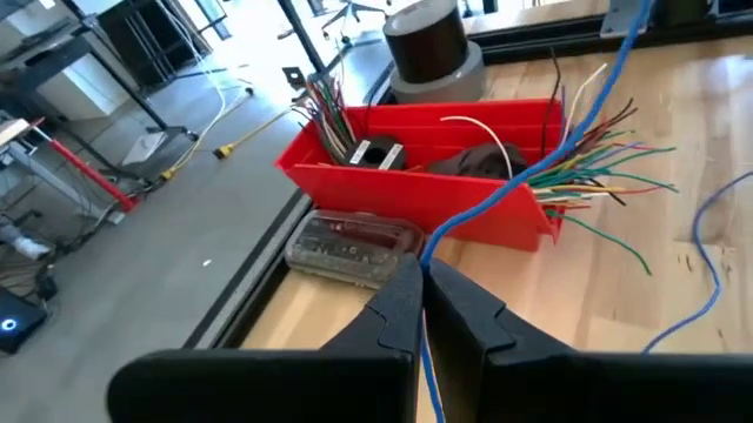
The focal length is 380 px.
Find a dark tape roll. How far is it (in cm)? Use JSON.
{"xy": [430, 48], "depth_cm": 49.3}
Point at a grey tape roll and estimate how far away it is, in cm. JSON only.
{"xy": [461, 87], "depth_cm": 51.6}
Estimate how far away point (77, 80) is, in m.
3.618
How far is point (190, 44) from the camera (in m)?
3.913
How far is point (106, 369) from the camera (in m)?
1.605
